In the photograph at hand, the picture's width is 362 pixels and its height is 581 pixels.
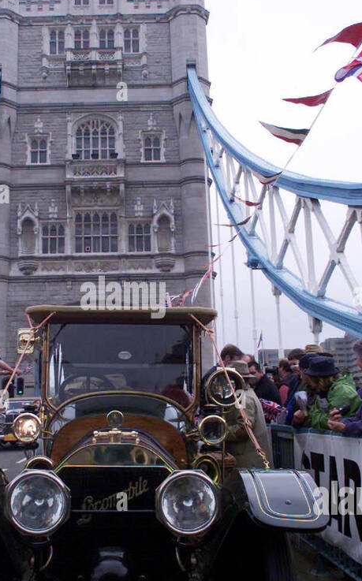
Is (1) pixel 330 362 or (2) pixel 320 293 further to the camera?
(2) pixel 320 293

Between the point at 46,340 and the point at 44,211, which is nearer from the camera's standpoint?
the point at 46,340

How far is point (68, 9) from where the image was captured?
37202 mm

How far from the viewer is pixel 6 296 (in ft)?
103

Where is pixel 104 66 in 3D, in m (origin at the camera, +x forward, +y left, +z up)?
(35.58, 4.00, 11.55)

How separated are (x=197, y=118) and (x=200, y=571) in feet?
109

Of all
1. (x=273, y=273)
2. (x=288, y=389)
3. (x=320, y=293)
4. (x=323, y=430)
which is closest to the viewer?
(x=323, y=430)

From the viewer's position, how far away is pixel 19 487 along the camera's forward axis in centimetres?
250

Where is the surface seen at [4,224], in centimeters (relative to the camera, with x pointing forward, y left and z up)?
(3222, 851, 319)

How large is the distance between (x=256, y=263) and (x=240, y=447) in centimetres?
2052

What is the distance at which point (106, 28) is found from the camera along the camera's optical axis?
121ft

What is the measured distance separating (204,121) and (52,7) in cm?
1101

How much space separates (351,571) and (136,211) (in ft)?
99.4

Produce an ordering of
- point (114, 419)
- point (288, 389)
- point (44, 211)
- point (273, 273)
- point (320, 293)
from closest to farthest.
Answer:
point (114, 419), point (288, 389), point (320, 293), point (273, 273), point (44, 211)

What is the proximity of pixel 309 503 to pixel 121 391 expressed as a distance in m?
1.41

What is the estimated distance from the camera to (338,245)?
631 inches

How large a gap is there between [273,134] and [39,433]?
2.43 meters

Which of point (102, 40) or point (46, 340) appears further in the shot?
point (102, 40)

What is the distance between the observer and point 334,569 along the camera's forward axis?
4.80 meters

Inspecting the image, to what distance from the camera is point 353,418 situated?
14.1 feet

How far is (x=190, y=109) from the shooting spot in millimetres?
34989

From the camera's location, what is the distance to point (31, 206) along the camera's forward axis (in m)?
33.0

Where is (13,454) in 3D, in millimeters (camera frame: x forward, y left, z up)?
(13046, 3336, -3260)
